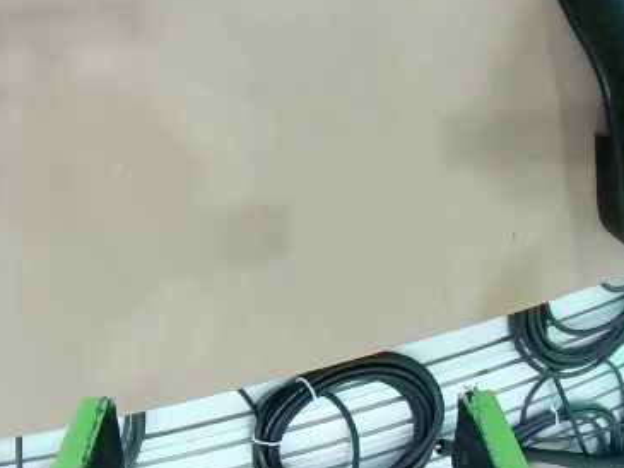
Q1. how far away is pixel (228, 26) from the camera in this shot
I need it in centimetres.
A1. Roughly 27.9 cm.

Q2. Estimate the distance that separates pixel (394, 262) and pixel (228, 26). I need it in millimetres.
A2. Roughly 155 mm.

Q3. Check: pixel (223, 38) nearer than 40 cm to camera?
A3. Yes.

